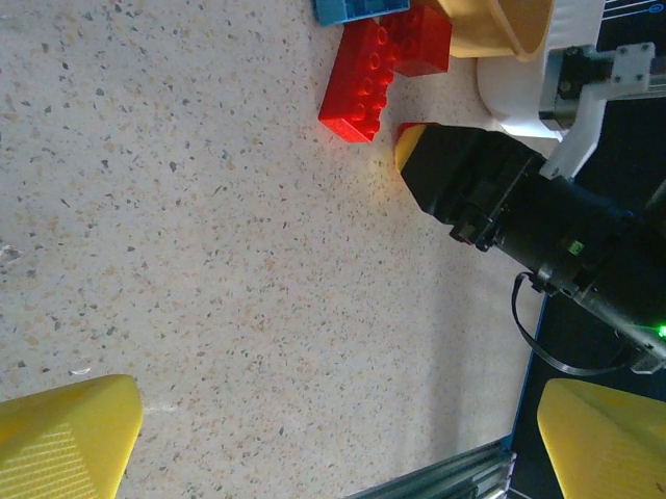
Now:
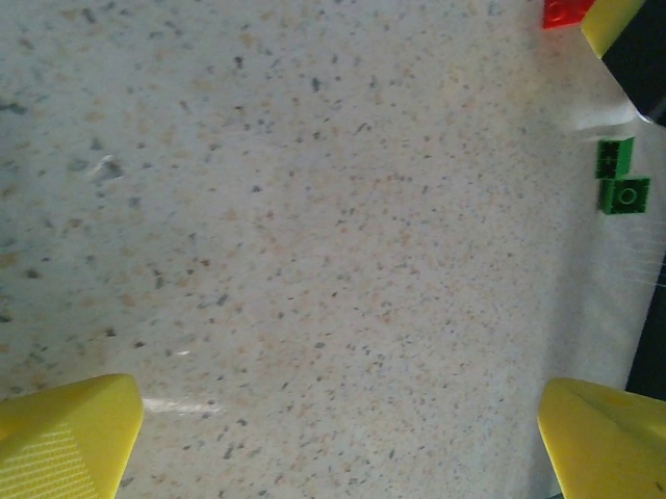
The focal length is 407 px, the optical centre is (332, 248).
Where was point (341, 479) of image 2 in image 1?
[235, 453]
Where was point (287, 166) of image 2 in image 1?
[155, 229]
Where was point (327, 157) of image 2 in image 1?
[189, 216]
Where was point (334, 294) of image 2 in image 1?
[209, 314]
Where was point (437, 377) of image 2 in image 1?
[318, 367]
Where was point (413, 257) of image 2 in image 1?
[280, 277]
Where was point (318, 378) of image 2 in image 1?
[202, 379]
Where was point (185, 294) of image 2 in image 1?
[80, 330]
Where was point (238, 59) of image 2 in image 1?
[105, 161]
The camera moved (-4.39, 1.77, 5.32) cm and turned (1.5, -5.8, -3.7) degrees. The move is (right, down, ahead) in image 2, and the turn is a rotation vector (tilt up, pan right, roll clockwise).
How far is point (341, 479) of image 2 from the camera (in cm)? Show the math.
In image 1: (235, 453)
Lens distortion: small
With the camera's turn undone = (235, 453) rotated by (-1.5, 5.8, 3.7) degrees = (263, 457)
Shift in x = 263 − 341 = -78 px
Pixels from centre = 263 − 332 = -69 px
Depth = (focal length × move right − pixels from centre × move ahead) ÷ shift = (407 × (-4.39) − (-69) × 5.32) ÷ (-78) = (-1786.73 − (-367.08)) ÷ (-78) = -1419.65 ÷ (-78) = 18.2 cm
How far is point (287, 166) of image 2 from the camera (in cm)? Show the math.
In image 1: (155, 229)
Lens distortion: small
With the camera's turn undone = (155, 229) rotated by (-1.5, 5.8, 3.7) degrees = (203, 231)
Shift in x = 203 − 287 = -84 px
Pixels from centre = 203 − 332 = -129 px
Depth = (focal length × move right − pixels from centre × move ahead) ÷ shift = (407 × (-4.39) − (-129) × 5.32) ÷ (-84) = (-1786.73 − (-686.28)) ÷ (-84) = -1100.45 ÷ (-84) = 13.1 cm
